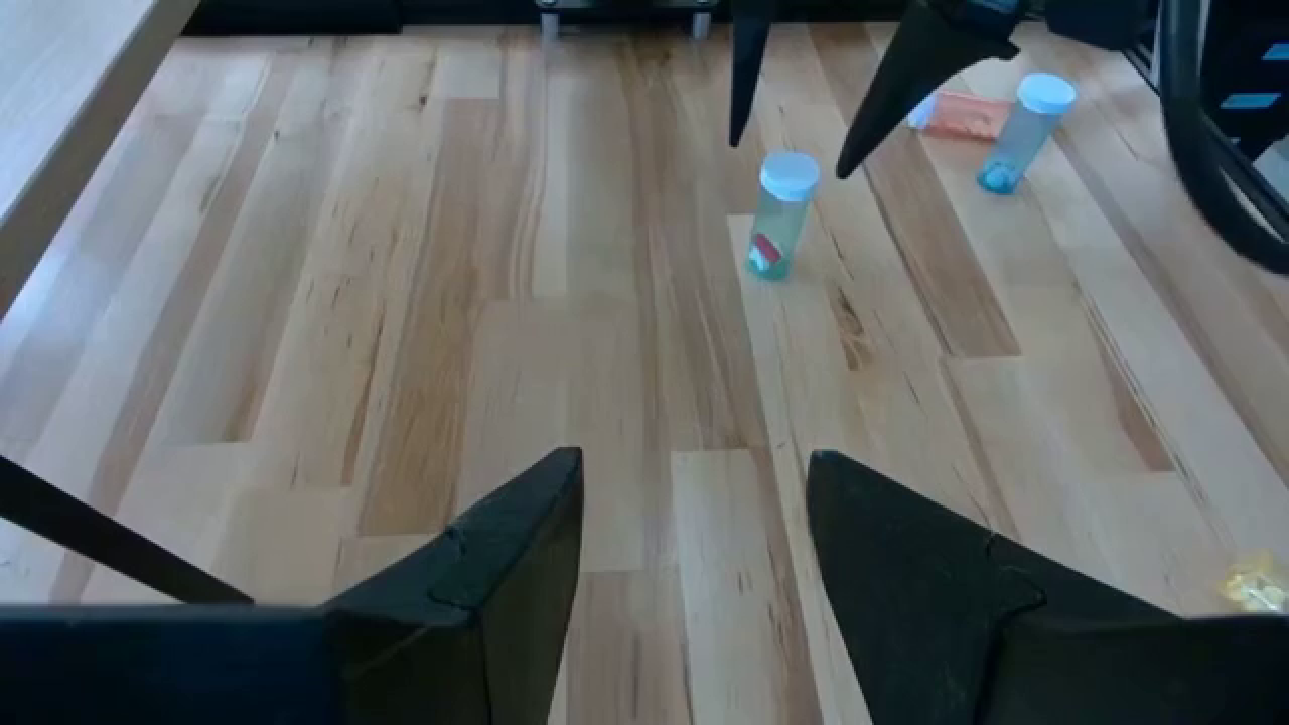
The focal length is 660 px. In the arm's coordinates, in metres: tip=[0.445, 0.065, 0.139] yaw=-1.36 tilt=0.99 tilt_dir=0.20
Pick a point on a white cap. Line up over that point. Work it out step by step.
White cap: pixel (790, 170)
Spot straight below the gripper: (675, 674)
Gap right in the picture ≈ 0.053 m
Gap up in the picture ≈ 0.195 m
Picture right, in the arm's axes = (cos(yaw), sin(yaw)) = (cos(-1.36), sin(-1.36)) = (0.209, -0.978)
Picture up, in the arm's axes = (-sin(yaw), cos(yaw)) = (0.978, 0.209)
Move = gap right × picture right + gap up × picture up = 0.053 × (0.209, -0.978) + 0.195 × (0.978, 0.209) = (0.202, -0.011) m
Target = tip + move = (0.445, 0.065) + (0.202, -0.011) = (0.647, 0.054) m
Distance to move = √(0.202² + (-0.011)²) = 0.202 m
Lined up to begin with (within 0.02 m)? 0.202 ≥ 0.02, so no
